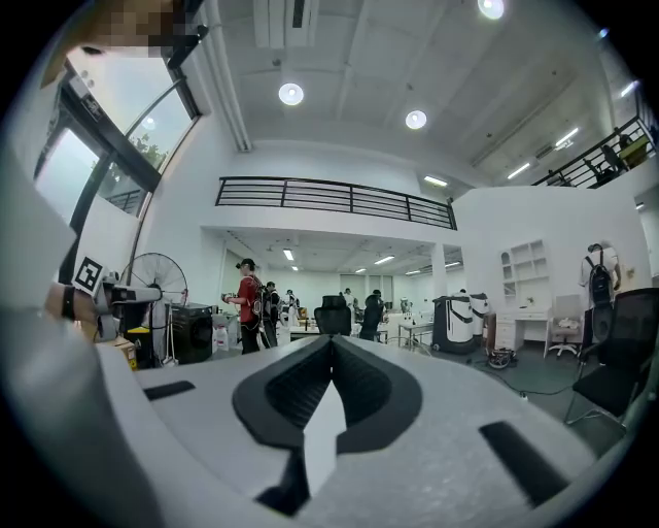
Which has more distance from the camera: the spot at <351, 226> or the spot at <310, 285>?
the spot at <310, 285>
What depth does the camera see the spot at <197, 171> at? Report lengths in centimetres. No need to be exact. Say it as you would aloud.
two hundred thirty centimetres
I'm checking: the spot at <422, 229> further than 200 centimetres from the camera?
yes
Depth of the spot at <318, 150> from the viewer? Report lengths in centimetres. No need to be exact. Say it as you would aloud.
three hundred eighty-one centimetres
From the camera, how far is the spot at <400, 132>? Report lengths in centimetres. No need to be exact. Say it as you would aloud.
three hundred ninety-seven centimetres
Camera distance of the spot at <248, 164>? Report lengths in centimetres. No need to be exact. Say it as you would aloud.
three hundred forty-eight centimetres
